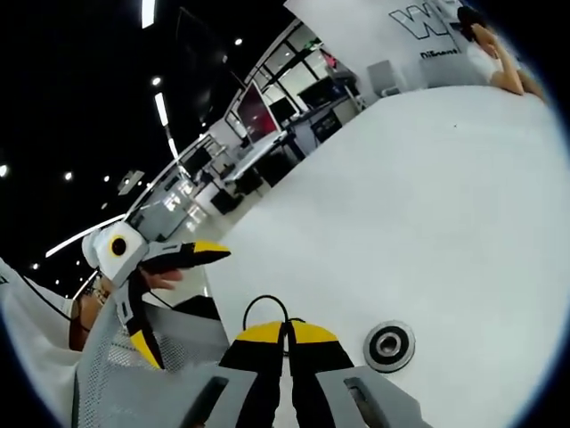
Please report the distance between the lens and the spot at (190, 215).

464.6 cm.

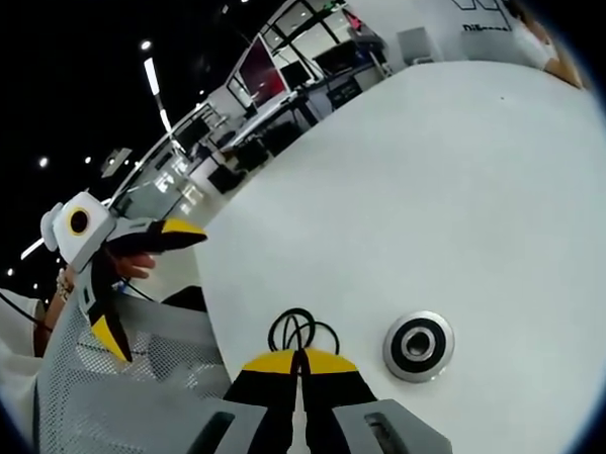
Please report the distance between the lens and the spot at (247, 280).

24.5 cm.

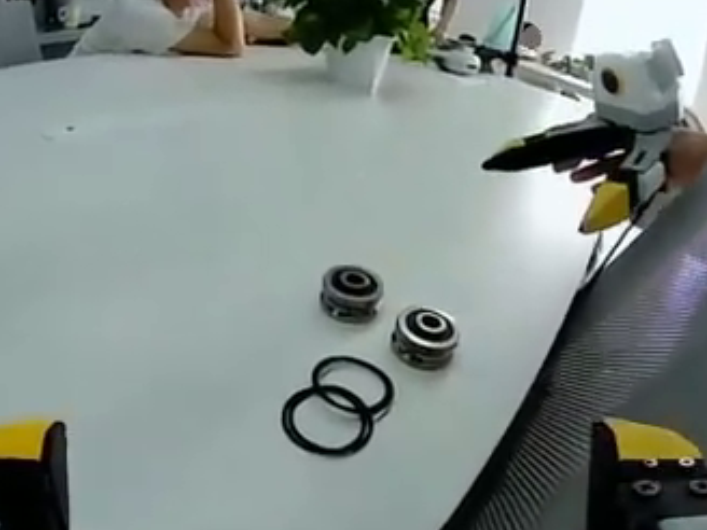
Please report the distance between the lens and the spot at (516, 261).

40.6 cm.

